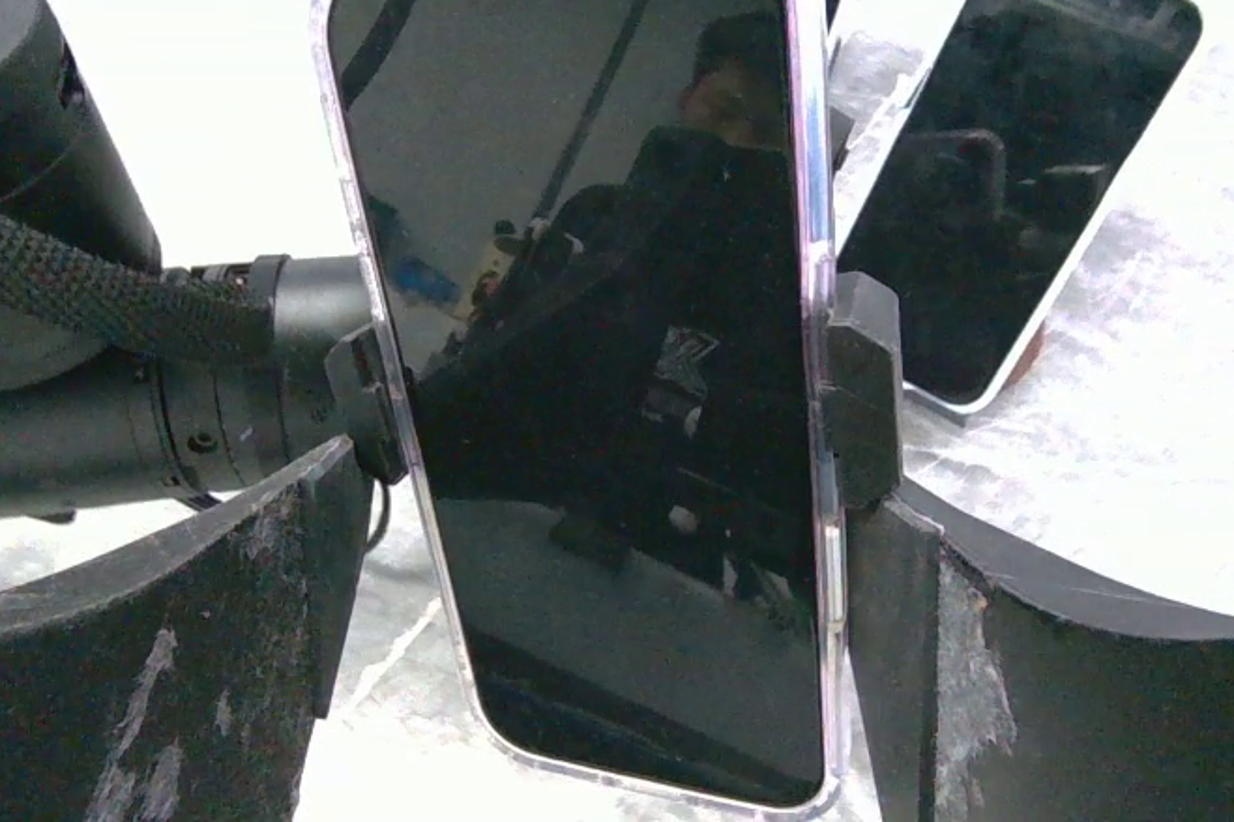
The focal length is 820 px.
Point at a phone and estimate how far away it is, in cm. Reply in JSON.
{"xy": [1072, 44], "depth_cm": 25.6}
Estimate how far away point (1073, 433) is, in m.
0.314
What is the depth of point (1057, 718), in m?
0.069
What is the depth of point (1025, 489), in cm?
30.0
